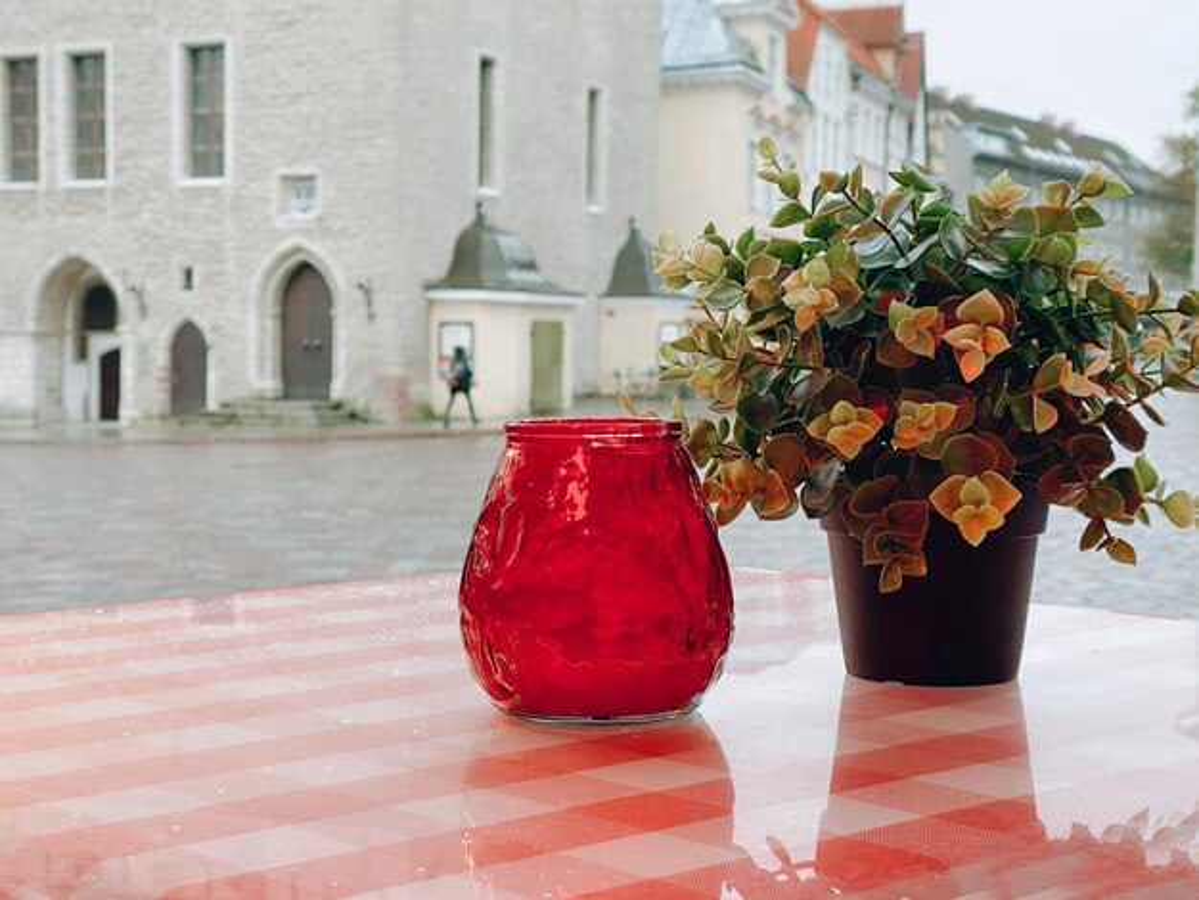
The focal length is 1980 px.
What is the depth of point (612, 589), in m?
1.29
